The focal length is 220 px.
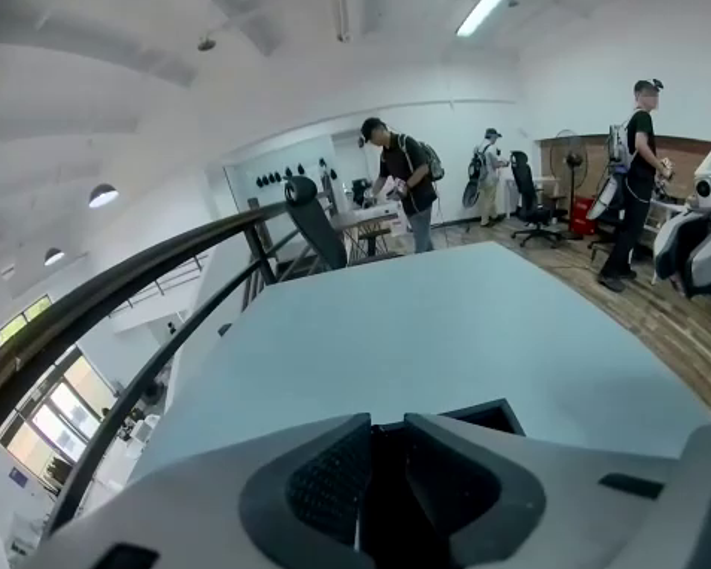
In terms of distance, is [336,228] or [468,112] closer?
[336,228]

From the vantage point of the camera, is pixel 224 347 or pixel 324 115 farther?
pixel 324 115

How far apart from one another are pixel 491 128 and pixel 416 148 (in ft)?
8.667

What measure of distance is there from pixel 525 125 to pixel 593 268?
3287 mm

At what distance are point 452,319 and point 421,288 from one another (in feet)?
0.496

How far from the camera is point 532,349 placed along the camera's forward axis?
0.856 ft

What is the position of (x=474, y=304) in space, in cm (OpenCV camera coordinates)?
(23.4, 3.7, 40.4)

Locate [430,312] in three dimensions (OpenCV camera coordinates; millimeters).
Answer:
(146, 54, 425)

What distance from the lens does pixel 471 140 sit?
11.229ft

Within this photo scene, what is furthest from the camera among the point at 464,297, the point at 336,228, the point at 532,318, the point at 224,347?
the point at 336,228

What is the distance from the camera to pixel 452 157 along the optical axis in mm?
3605

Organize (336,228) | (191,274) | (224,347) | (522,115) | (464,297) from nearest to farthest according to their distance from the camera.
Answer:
(464,297) → (224,347) → (336,228) → (522,115) → (191,274)

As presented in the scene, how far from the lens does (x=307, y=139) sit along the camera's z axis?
199.84 inches

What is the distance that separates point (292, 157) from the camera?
527.9 centimetres

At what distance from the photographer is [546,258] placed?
6.823ft

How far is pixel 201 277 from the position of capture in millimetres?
2605

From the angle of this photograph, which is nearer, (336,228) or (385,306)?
(385,306)

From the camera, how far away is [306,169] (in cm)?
541.3

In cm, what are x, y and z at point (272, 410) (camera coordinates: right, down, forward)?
(-13.1, 18.7, 30.7)

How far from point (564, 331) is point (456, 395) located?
21.9 centimetres

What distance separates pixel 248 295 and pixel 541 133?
5.686 meters

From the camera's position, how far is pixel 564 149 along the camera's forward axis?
2458 mm

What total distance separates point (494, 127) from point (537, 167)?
1.184m
